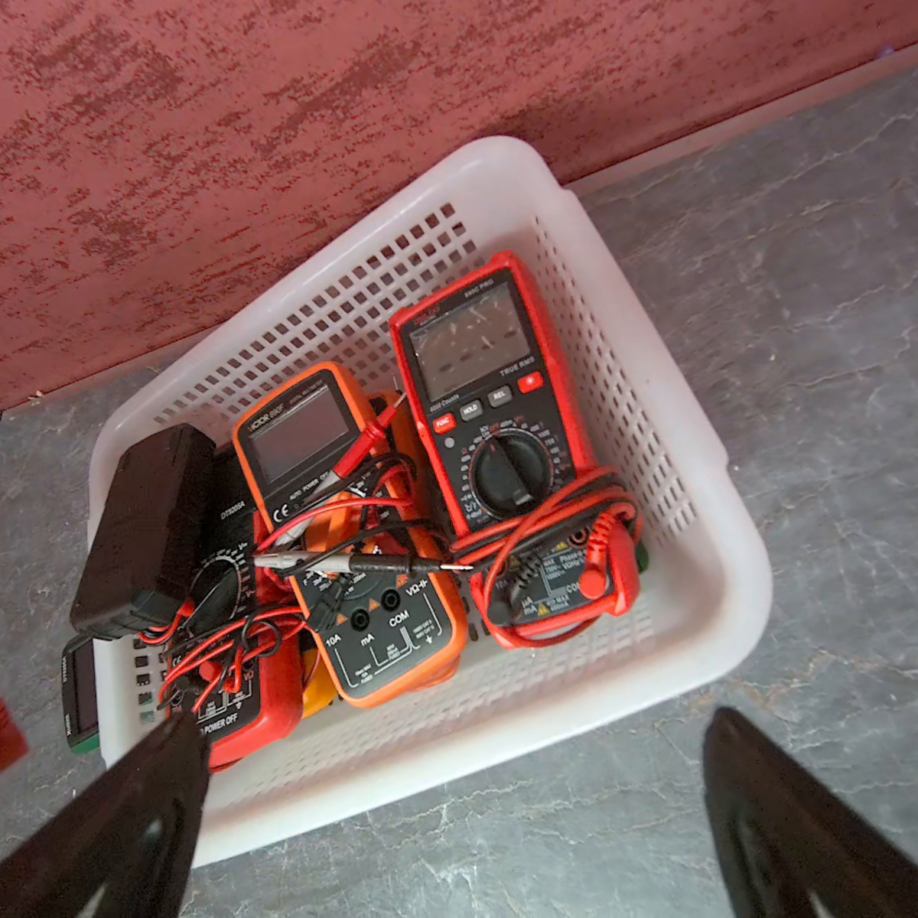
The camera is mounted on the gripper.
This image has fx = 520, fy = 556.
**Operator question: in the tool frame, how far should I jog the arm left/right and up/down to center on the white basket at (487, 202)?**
right: 2.1 cm, then up: 7.5 cm

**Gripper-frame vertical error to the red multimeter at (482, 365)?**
up: 0.8 cm

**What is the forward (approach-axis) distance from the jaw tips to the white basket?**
about 25.4 cm

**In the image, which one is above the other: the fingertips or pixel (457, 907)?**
the fingertips

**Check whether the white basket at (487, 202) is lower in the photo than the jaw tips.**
no

